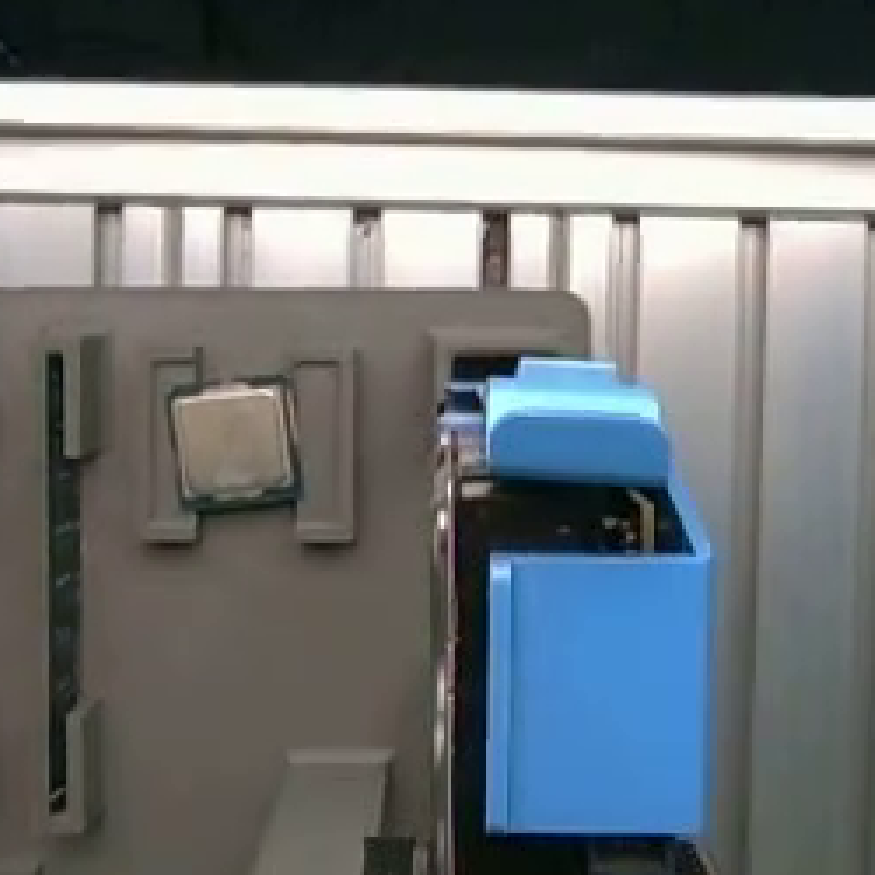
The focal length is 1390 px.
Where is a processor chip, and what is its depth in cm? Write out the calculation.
Location: (236, 449)
Edge pixels: (227, 381), (242, 506)
Size in the image = sqrt((242 - 227)^2 + (506 - 381)^2) = 126 px
True size ≈ 3.7 cm
Depth = focal length * true size / size in the image = 1390 * 3.7 / 126 = 40.8 cm
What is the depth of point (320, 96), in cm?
42.6
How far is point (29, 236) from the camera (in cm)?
42.7
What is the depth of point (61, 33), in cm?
124.9
